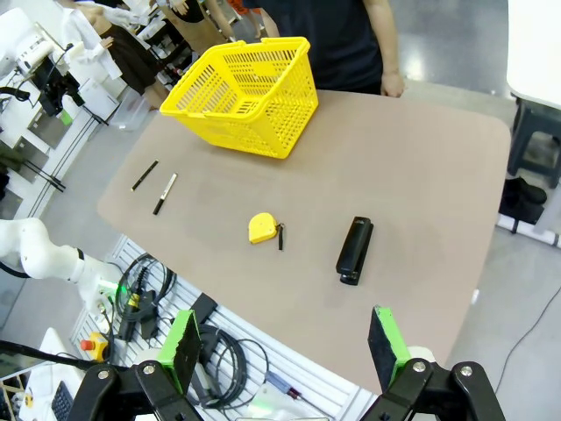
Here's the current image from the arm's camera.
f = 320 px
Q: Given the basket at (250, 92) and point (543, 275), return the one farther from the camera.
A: point (543, 275)
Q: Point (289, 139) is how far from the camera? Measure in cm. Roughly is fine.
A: 71
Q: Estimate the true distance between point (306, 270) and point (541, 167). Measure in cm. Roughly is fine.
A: 146
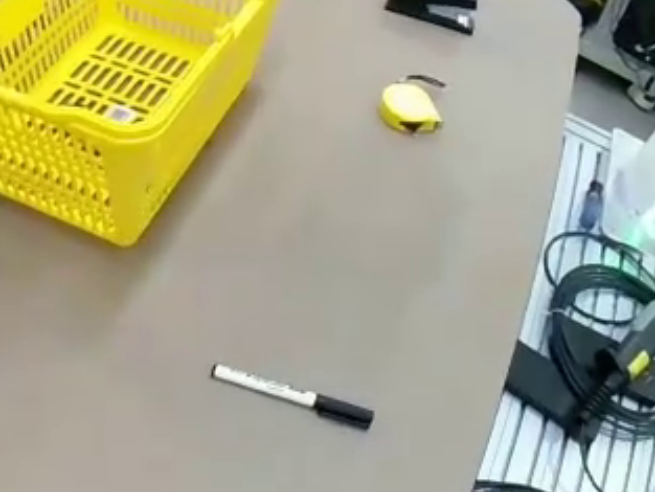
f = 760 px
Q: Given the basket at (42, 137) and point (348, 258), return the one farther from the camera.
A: point (348, 258)
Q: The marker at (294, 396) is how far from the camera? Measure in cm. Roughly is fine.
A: 61
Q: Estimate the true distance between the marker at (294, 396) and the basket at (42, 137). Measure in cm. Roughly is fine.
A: 29
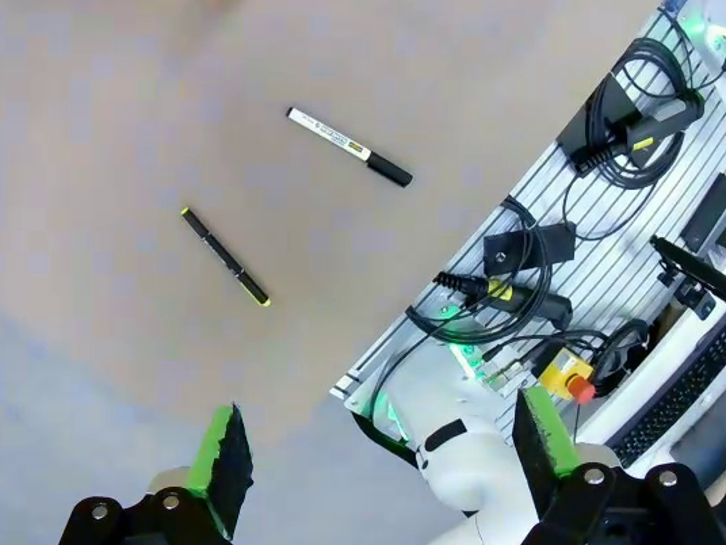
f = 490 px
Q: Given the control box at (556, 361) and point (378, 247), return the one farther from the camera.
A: control box at (556, 361)
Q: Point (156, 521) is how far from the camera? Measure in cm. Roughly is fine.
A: 9
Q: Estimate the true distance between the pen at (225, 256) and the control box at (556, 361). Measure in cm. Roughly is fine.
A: 57
